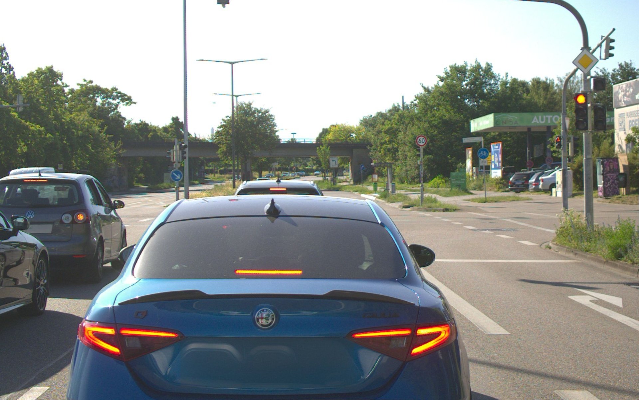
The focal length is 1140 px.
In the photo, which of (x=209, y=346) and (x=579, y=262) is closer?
(x=209, y=346)

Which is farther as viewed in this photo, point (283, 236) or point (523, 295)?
point (523, 295)

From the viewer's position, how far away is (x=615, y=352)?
33.8 ft

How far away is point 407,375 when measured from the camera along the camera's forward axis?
4.65 metres

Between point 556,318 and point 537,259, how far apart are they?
9.09 m

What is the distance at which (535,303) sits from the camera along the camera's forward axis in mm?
14303

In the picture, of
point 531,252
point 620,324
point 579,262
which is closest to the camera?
point 620,324

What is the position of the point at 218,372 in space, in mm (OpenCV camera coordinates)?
(-397, 705, 4579)

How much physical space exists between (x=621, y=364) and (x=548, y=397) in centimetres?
183

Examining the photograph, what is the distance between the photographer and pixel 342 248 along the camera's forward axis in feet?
16.5

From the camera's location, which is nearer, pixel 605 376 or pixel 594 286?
pixel 605 376

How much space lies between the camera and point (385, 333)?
463 centimetres

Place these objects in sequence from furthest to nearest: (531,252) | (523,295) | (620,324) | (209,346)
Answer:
(531,252) > (523,295) > (620,324) > (209,346)

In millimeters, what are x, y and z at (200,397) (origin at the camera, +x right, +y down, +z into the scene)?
(-472, 808, 4603)

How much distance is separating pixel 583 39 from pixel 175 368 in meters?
21.7

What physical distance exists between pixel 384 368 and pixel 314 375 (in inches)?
11.2

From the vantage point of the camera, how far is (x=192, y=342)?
4.56 meters

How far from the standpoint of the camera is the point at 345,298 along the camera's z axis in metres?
4.77

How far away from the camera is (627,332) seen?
11.6 metres

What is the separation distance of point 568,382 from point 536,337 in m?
2.46

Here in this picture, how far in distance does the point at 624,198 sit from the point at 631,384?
47.1 meters

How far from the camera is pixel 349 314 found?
459cm

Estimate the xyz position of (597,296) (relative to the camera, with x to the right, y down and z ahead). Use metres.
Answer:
(3.75, 1.33, 15.28)
